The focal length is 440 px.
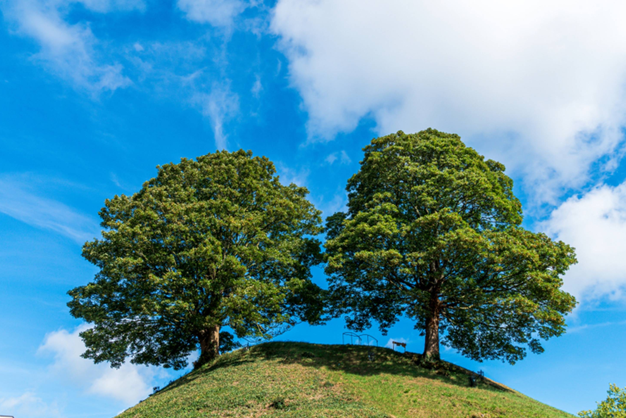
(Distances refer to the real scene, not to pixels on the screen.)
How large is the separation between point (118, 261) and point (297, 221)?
36.6 ft

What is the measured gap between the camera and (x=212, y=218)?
25.2m

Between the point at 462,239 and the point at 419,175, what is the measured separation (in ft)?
18.1

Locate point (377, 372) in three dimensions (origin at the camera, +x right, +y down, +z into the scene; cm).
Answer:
(332, 834, 2269)

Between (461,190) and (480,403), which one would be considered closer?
(480,403)

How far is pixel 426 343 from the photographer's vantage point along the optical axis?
2461 centimetres

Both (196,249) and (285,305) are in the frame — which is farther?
(285,305)

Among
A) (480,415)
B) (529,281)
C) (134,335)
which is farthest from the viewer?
(134,335)

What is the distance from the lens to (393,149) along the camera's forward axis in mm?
26906

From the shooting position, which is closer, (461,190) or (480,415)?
(480,415)

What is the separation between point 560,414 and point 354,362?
9885mm

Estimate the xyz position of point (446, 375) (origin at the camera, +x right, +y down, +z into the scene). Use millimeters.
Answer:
(6891, 8564, 22812)

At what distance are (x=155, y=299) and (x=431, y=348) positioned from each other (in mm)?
15000

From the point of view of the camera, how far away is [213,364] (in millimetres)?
25277

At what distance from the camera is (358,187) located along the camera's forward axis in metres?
29.5

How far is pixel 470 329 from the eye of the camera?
2559 centimetres

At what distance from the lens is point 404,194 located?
1041 inches

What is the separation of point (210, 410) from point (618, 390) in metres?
43.1

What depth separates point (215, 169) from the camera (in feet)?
91.6

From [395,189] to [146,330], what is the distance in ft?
55.2

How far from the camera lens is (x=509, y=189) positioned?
27874mm

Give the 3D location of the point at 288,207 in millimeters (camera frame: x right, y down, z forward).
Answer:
(-1561, -70, 28029)

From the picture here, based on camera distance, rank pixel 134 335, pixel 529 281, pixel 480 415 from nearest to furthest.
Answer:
pixel 480 415, pixel 529 281, pixel 134 335
